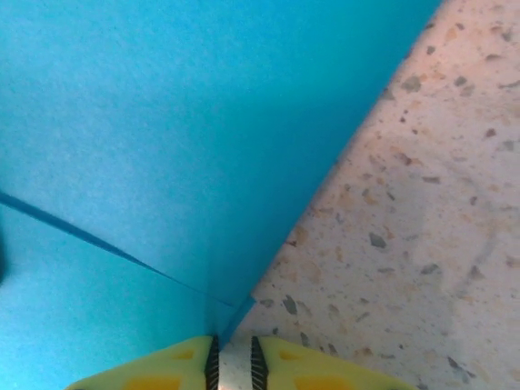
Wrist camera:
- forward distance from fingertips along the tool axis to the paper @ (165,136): 0.02 metres.
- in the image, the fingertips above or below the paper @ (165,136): Below.
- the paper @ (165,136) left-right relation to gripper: Left.
